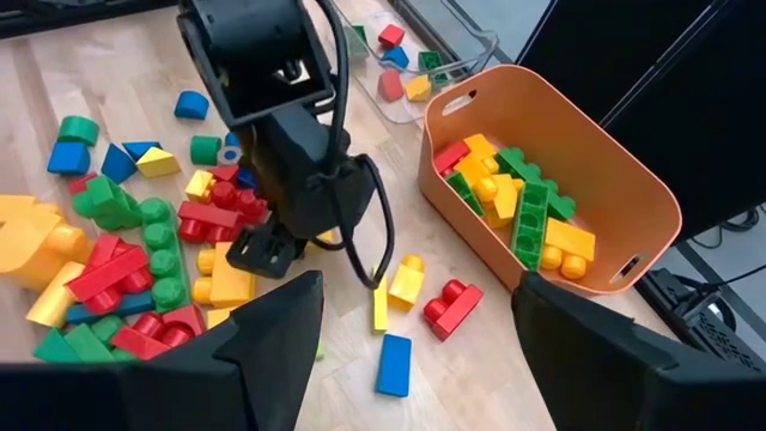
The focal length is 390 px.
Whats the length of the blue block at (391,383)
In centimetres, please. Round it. close to 6cm
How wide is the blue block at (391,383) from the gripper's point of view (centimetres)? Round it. It's about 3cm across.
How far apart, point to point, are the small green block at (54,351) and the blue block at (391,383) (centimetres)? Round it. Just about 30cm.
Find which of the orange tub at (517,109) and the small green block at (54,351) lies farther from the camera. The orange tub is further.
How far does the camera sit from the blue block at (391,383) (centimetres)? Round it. It's about 38cm away.
